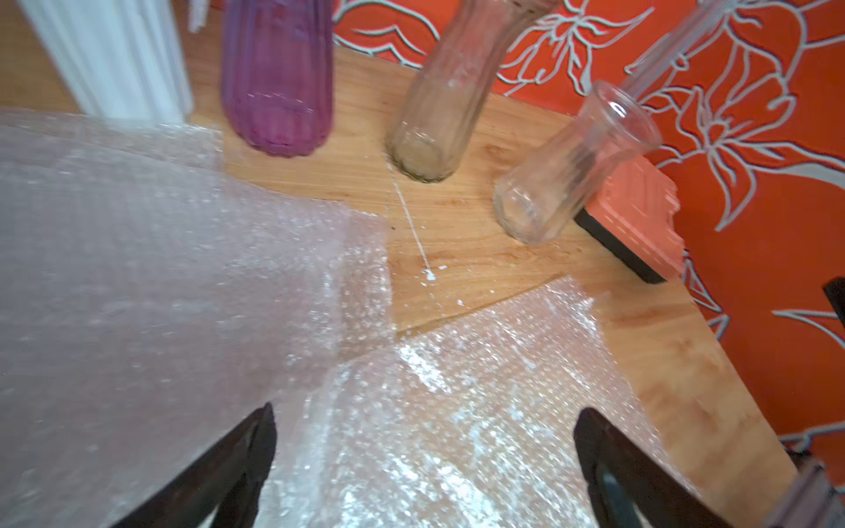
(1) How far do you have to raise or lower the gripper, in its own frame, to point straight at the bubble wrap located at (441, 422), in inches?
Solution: Down 5.9 in
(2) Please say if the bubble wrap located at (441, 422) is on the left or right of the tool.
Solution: Right
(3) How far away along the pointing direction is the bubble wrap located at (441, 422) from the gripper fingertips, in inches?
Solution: 4.2 in
